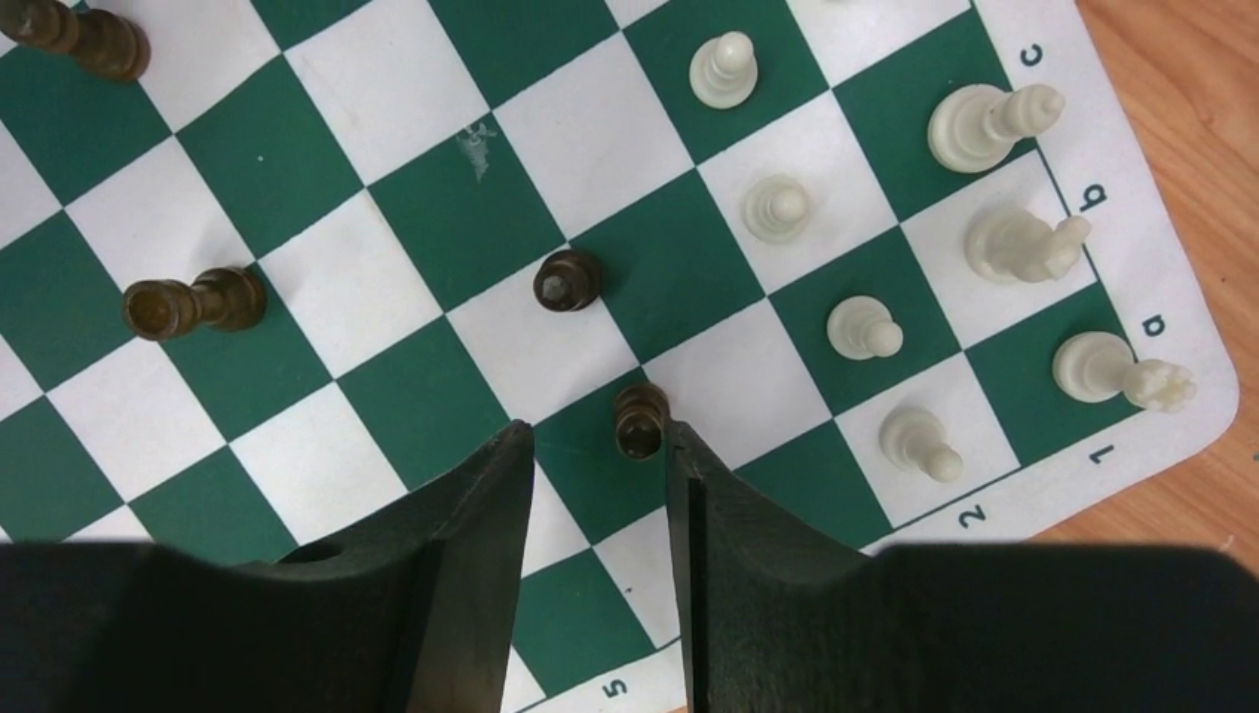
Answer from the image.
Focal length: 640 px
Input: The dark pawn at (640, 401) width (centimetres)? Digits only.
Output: 1.2
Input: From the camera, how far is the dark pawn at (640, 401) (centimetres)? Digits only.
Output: 15.8
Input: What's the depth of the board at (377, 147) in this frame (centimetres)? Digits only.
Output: 16.0
